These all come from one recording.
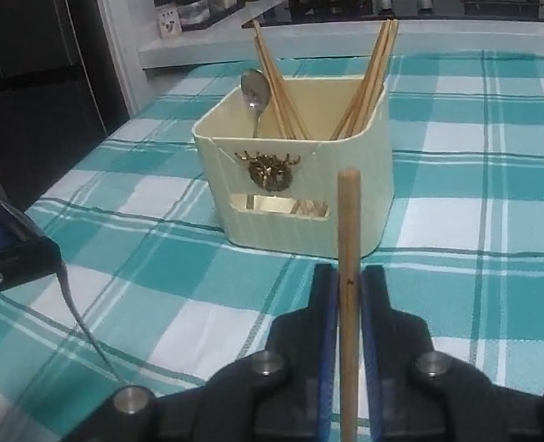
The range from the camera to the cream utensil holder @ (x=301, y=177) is 13.9 inches.
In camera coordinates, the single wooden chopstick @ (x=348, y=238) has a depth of 4.7 inches.
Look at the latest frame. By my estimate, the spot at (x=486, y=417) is 2.6 inches from the camera.
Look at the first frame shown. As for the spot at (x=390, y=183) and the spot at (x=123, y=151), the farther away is the spot at (x=123, y=151).
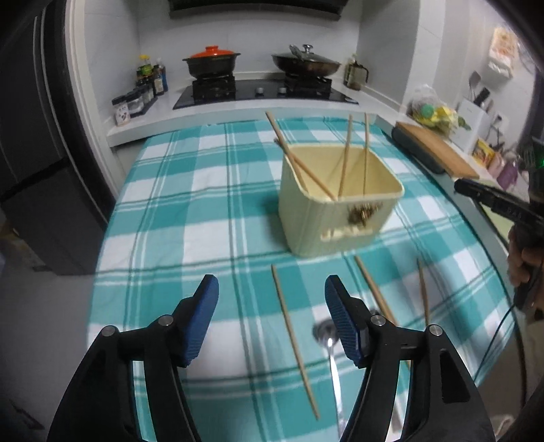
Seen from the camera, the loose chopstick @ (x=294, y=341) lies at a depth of 9.4 inches.
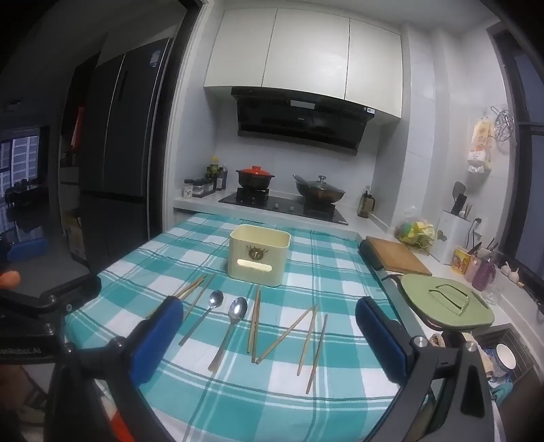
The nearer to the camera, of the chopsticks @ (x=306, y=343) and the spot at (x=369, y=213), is the chopsticks @ (x=306, y=343).
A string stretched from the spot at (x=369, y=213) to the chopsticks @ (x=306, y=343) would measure 49.6 inches.
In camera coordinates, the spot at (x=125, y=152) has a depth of 39.2 inches.
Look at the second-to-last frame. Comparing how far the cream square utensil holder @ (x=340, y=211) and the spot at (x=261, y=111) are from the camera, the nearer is the cream square utensil holder @ (x=340, y=211).
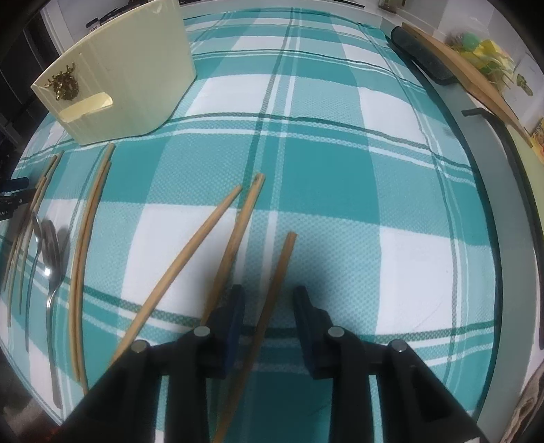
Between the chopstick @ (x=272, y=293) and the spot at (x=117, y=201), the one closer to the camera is the chopstick @ (x=272, y=293).
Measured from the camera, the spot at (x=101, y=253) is 5.1 inches away.
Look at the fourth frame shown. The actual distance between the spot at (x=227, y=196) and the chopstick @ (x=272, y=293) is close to 2.8 inches.
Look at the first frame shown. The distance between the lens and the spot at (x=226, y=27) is 39.3 inches.
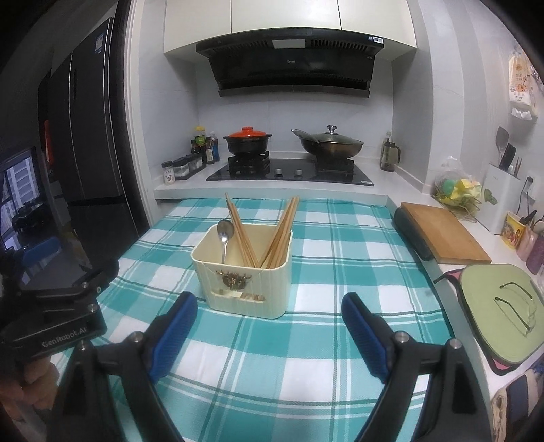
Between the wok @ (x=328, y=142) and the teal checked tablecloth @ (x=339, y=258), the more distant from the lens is the wok.
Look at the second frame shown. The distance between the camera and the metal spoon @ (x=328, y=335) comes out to 9.1 inches.
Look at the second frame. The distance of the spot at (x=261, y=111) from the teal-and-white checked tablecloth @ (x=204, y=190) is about 15.1 inches.
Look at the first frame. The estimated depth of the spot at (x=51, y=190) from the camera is 24.5 inches.
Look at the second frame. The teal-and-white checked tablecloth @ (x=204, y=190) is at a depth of 16.3 inches.
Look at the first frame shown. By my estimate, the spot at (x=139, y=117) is 30.9 inches from the camera.
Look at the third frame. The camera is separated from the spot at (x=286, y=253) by 21.8 inches.
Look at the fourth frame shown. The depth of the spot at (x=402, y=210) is 5.6 inches.
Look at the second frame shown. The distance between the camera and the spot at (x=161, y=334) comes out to 2.5 inches.
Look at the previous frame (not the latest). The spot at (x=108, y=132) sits 6.4 inches from the camera.
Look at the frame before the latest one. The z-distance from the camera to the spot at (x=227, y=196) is 5.7 inches.
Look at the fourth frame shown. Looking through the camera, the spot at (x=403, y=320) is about 4.4 inches away.
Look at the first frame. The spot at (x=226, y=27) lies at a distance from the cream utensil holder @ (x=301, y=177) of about 31.1 inches.
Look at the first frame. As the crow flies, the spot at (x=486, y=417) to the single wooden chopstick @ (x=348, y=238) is 2.5 inches.
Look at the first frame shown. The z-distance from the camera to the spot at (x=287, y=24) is 35.5 inches.
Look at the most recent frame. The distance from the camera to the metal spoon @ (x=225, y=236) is 16.5 inches.
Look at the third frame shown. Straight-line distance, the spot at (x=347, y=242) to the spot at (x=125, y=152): 55.2 inches.
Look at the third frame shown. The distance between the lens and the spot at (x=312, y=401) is 10.1 inches.
